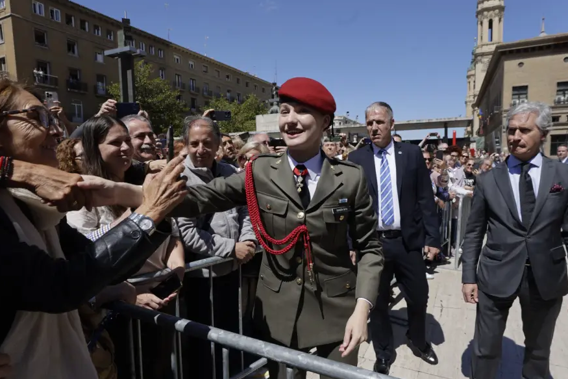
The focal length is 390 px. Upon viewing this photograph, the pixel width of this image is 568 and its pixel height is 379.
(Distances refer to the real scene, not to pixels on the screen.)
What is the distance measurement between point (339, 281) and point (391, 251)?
1.70m

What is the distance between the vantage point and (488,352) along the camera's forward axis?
2653 millimetres

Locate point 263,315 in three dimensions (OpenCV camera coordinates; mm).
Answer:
(-110, 674, 2065)

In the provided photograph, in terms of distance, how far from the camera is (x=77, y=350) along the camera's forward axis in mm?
1482

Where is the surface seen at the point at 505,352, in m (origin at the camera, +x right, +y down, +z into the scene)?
(2.13, 1.56, 3.65)

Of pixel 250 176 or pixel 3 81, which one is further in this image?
pixel 250 176

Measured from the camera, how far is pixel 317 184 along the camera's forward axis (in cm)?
192

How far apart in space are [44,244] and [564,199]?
2925 millimetres

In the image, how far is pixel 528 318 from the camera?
270 centimetres

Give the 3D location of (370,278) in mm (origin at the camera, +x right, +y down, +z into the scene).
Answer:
(409, 418, 1807)

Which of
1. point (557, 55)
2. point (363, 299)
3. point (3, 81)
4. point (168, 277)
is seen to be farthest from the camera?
point (557, 55)

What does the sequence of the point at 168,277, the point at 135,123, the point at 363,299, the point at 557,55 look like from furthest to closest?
1. the point at 557,55
2. the point at 135,123
3. the point at 168,277
4. the point at 363,299

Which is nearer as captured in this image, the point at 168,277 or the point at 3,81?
the point at 3,81

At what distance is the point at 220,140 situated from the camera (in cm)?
327

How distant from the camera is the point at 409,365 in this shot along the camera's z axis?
3500mm

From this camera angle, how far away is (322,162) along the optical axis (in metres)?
2.04

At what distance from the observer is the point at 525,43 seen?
47.5m

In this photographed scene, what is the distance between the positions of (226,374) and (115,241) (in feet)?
2.53

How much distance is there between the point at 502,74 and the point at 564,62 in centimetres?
670

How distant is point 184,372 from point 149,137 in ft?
6.36

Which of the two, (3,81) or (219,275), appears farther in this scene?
(219,275)

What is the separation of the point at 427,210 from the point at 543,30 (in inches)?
3675

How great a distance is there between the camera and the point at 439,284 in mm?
5577
